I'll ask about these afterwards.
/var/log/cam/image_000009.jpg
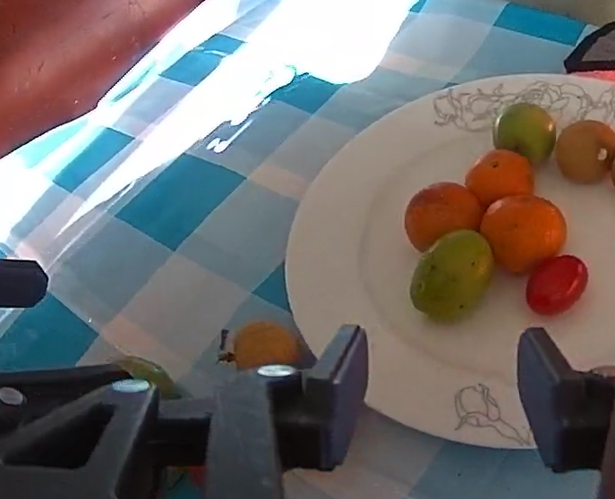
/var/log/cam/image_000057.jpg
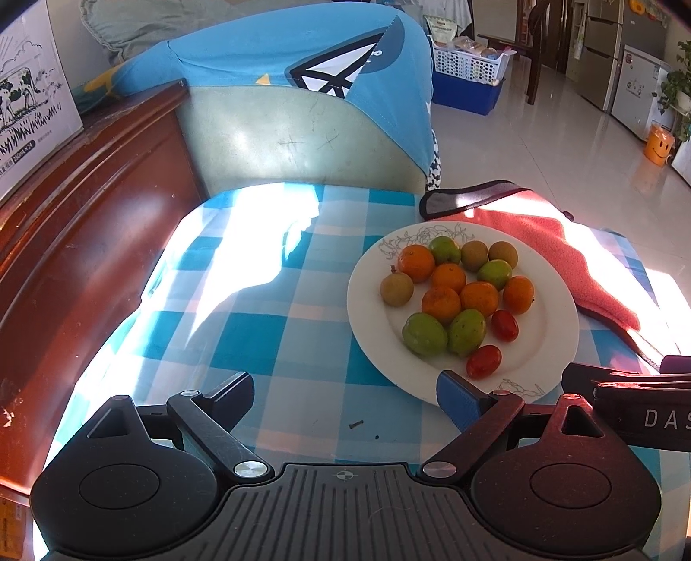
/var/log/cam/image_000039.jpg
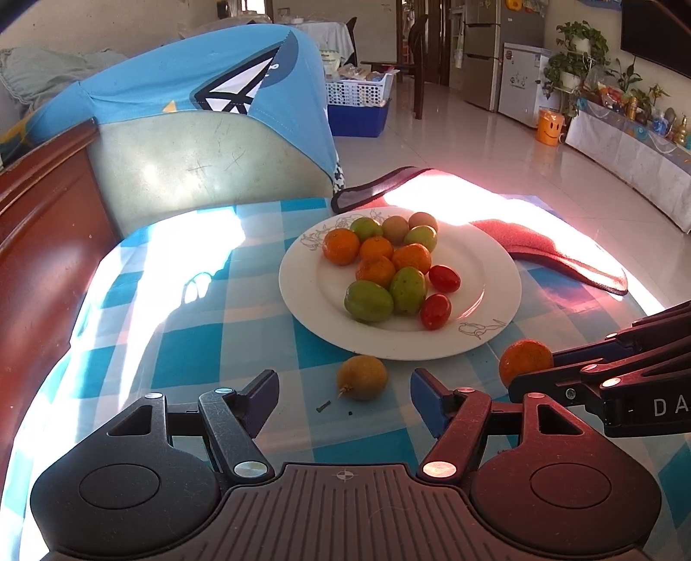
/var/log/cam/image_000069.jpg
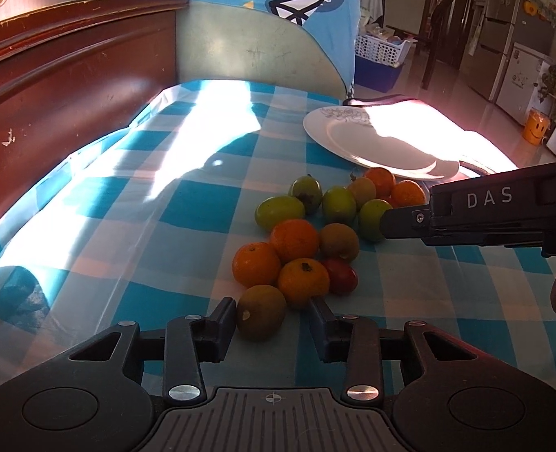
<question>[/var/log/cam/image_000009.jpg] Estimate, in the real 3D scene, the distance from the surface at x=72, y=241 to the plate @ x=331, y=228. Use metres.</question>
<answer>0.162</answer>
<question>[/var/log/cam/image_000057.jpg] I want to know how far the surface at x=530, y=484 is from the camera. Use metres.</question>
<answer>0.050</answer>
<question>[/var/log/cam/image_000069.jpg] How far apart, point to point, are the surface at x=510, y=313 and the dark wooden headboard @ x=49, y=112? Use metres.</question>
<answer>0.442</answer>
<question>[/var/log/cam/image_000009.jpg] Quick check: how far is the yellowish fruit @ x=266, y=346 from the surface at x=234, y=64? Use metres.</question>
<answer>0.257</answer>
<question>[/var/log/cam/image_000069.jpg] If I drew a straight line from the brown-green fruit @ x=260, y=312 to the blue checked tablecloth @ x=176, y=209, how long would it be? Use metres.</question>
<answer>0.126</answer>
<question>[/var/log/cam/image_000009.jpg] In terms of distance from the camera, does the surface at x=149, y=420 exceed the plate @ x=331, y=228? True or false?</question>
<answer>False.</answer>
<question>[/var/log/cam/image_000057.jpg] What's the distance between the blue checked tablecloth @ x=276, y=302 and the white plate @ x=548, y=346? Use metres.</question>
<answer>0.237</answer>
